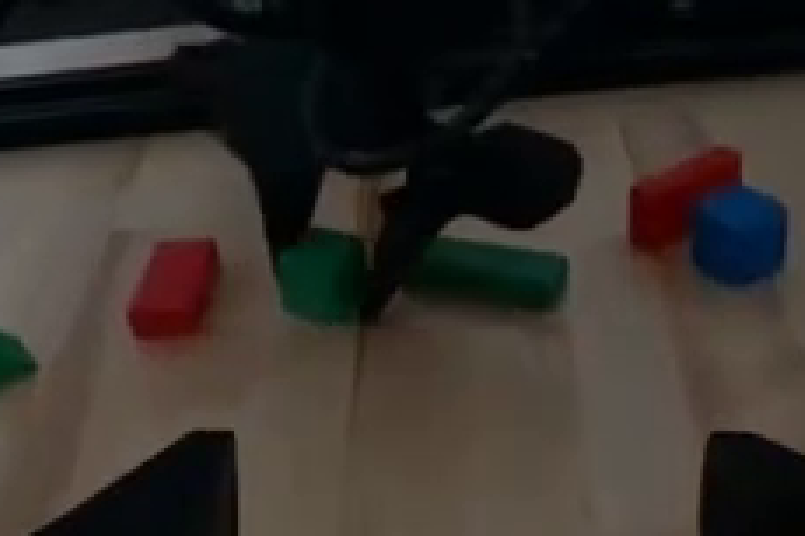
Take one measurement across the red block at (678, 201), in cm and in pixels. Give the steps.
Physical size: about 5.9 cm
Edge pixels: (632, 223), (740, 174)
Size in pixels = sqrt((740 - 632)^2 + (223 - 174)^2) = 119 px
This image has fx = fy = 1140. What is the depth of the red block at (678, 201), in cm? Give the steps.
Distance from the camera = focal length * physical size / size in pixels = 1140 * 5.9 / 119 = 56.5 cm
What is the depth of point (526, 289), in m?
0.508
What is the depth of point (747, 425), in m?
0.431
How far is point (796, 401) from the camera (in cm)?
43.9
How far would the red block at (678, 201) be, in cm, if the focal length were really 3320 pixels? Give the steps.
Distance from the camera = focal length * physical size / size in pixels = 3320 * 5.9 / 119 = 164.6 cm
